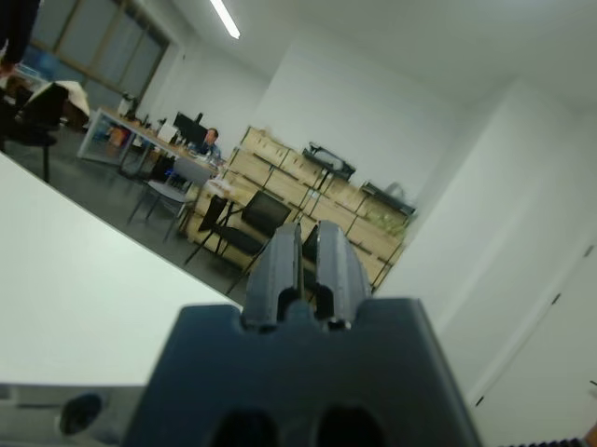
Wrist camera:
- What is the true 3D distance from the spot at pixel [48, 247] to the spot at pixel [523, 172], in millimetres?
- 3201 millimetres.
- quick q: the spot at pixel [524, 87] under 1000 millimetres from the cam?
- No.
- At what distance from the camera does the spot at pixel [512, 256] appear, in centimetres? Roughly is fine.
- 241 centimetres.
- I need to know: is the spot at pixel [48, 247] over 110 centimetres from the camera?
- No.
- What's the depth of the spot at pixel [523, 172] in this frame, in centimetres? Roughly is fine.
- 249 centimetres.
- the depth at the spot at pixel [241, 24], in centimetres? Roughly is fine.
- 394 centimetres.
